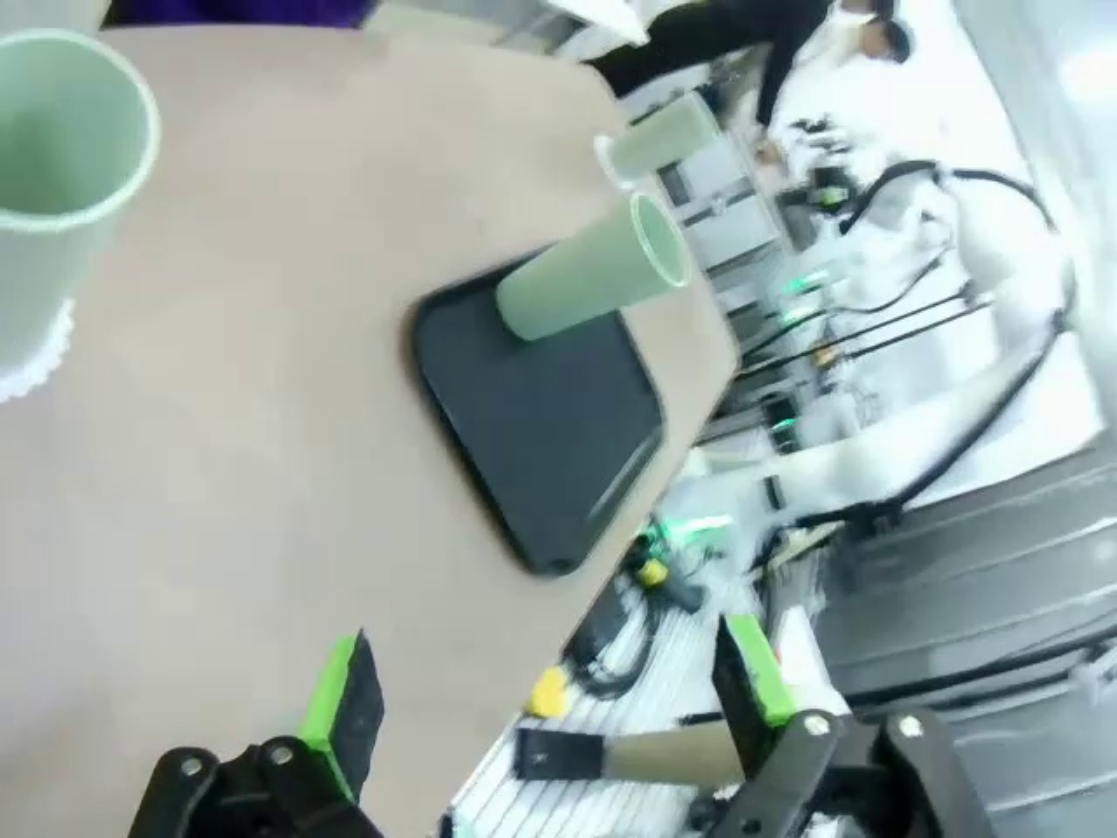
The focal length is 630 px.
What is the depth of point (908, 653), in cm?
330.3
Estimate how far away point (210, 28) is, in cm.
37.3
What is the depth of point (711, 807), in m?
0.834
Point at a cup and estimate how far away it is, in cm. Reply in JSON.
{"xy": [625, 261], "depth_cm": 47.9}
